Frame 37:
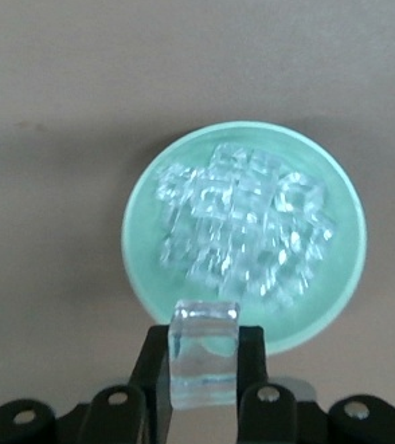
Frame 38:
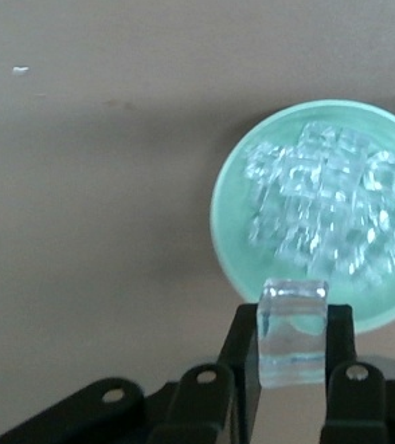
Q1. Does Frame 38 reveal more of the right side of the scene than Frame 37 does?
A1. No

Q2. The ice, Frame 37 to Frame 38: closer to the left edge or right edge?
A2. Right edge

